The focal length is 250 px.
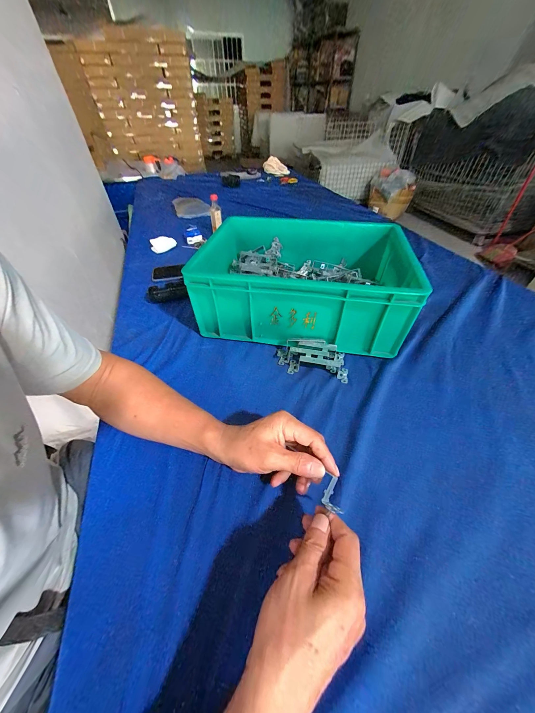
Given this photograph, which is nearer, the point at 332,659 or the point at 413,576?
the point at 332,659

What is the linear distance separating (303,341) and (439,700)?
0.41 m

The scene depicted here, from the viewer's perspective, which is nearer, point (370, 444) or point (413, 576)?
point (413, 576)

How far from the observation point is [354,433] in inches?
14.91

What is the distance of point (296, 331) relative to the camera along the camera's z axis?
0.47 meters

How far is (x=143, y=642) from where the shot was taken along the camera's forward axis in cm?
24.6

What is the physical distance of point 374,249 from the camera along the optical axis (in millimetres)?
587

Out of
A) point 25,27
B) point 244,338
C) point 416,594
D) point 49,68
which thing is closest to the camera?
point 416,594

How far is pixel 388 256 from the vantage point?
56.0cm

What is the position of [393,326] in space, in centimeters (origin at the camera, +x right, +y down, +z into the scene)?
(21.5, -5.2, 42.6)

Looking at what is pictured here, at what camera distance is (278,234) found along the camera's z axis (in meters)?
0.62

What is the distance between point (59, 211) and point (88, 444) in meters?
0.99

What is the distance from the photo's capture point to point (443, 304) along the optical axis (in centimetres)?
59.9

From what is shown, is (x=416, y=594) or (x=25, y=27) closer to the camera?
(x=416, y=594)

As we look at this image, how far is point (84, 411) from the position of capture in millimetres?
1037

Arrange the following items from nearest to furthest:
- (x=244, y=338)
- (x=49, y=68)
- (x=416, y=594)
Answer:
(x=416, y=594), (x=244, y=338), (x=49, y=68)

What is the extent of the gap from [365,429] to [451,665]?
0.23m

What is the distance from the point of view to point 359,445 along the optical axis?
36.4 centimetres

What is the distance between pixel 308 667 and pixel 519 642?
21.5 centimetres

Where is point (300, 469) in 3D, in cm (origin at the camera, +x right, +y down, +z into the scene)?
(3.7, 12.4, 27.4)

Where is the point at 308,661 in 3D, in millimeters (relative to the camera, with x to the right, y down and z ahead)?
(27, 202, 165)

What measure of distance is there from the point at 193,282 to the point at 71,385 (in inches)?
9.17

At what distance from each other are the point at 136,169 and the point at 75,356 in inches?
73.12
